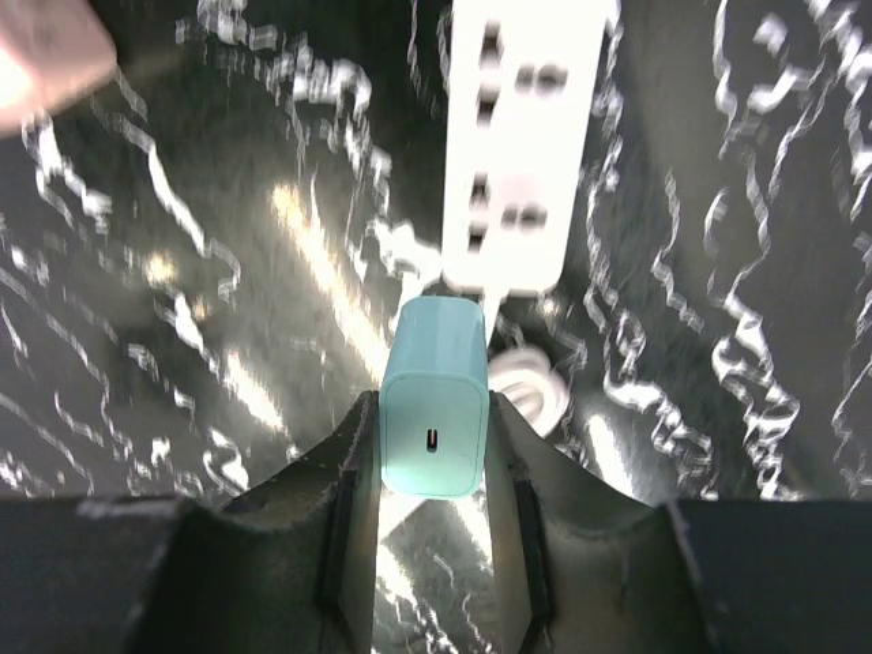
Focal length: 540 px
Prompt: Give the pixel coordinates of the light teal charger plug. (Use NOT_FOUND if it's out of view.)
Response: (x=432, y=365)

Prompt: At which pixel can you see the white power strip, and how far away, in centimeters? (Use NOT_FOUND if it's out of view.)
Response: (x=525, y=130), 18.9 cm

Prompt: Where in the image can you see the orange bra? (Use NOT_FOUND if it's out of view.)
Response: NOT_FOUND

